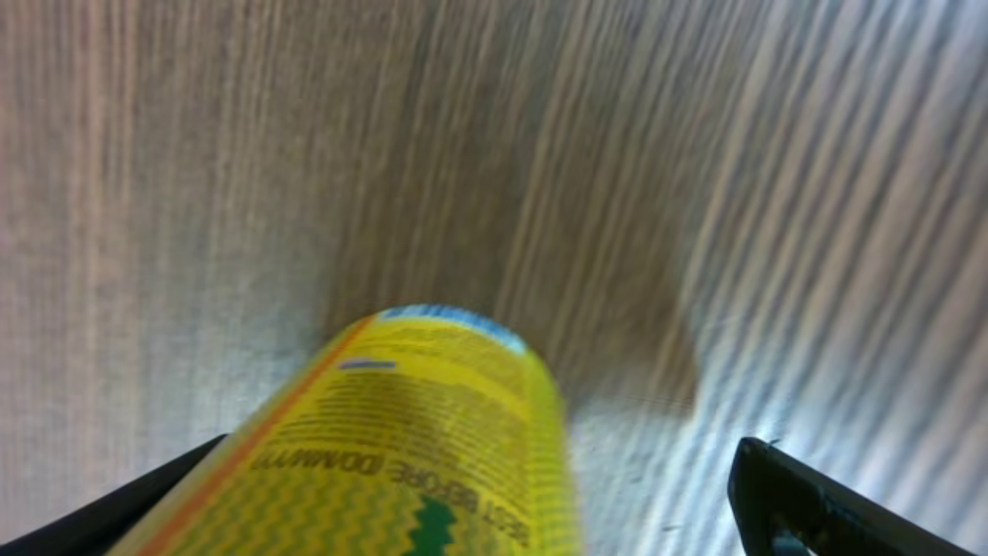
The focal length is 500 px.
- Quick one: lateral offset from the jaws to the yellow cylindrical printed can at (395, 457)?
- 1.2 centimetres to the left, more or less.
